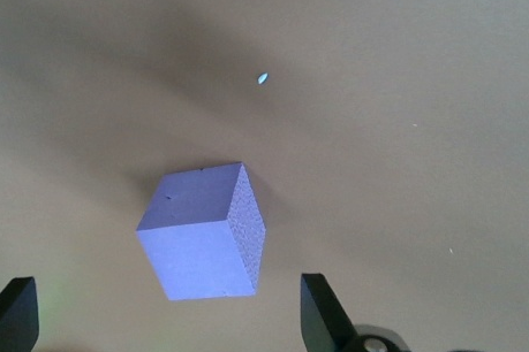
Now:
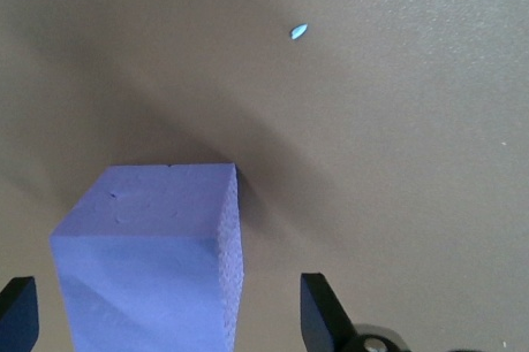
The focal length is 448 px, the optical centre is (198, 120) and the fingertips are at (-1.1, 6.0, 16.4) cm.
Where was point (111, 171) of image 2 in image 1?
[165, 179]
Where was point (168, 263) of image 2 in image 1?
[204, 237]
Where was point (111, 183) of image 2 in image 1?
[166, 188]
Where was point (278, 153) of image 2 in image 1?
[269, 151]
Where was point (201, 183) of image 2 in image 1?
[220, 181]
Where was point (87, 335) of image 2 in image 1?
[169, 281]
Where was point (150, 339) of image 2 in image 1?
[205, 279]
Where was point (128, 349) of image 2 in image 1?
[194, 286]
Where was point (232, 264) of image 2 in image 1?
[249, 227]
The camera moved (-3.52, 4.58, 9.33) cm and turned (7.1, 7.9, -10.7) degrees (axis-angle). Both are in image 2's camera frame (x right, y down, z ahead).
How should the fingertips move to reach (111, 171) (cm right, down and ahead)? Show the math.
Match in image 1: (165, 179)
Lens distortion: small
Corrected for the turn = (165, 179) rotated by (-7.1, -7.9, 10.7) degrees = (84, 225)
Shift in y = 225 - 171 = 54 px
Pixels from centre = 225 - 120 = 105 px
Depth = (focal length × move down - pixels from centre × move ahead) / shift = (448 × 4.58 - 105 × 9.33) / 54 = (2051.84 - 979.65) / 54 = 1072.19 / 54 = 19.9 cm
Right of the camera = (x - centre x) × depth / focal length = (111 - 198) × 19.9 / 448 = -3.9 cm
Down from the camera = (y - centre y) × depth / focal length = (171 - 120) × 19.9 / 448 = 2.3 cm
Offset = (right, down, depth) - fingertips = (-3.9, 2.3, 19.9) - (-1.1, 6.0, 16.4) = (-2.8, -3.7, 3.5) cm
Would closing now pinch that exact spot? no
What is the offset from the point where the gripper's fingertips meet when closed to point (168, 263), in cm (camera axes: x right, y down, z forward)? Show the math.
Match in image 1: (204, 237)
Lens distortion: small
Corrected for the turn = (204, 237) rotated by (-7.1, -7.9, 10.7) degrees = (113, 293)
Shift in x = 113 - 168 = -55 px
Pixels from centre = 113 - 198 = -85 px
Depth = (focal length × move right - pixels from centre × move ahead) / shift = (448 × (-3.52) - (-85) × 9.33) / (-55) = (-1576.96 - (-793.05)) / (-55) = -783.91 / (-55) = 14.3 cm
Right of the camera = (x - centre x) × depth / focal length = (168 - 198) × 14.3 / 448 = -1.0 cm
Down from the camera = (y - centre y) × depth / focal length = (263 - 120) × 14.3 / 448 = 4.6 cm
Offset = (right, down, depth) - fingertips = (-1.0, 4.6, 14.3) - (-1.1, 6.0, 16.4) = (0.1, -1.4, -2.1) cm
Would closing now pinch that exact spot? maybe
